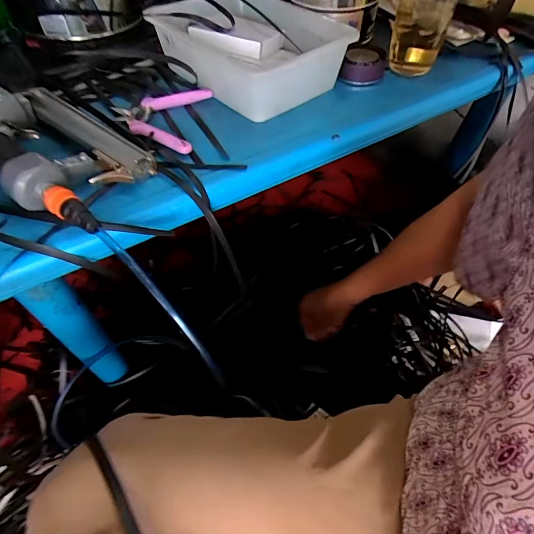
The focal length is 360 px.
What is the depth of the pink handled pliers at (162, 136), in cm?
48.2
